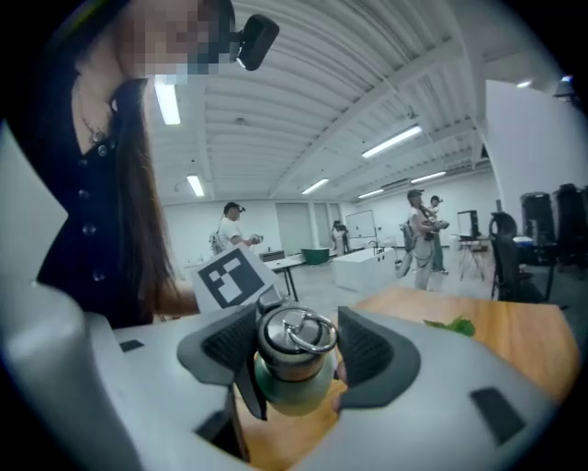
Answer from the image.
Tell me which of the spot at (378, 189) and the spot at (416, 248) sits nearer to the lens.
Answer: The spot at (416, 248)
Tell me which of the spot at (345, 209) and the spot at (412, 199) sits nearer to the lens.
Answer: The spot at (412, 199)
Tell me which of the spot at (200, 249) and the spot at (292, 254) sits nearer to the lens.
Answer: The spot at (200, 249)
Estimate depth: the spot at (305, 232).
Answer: 5.17 m
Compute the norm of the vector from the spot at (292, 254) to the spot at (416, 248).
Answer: 3.97 m
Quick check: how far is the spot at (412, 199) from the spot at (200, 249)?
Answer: 4.89 m
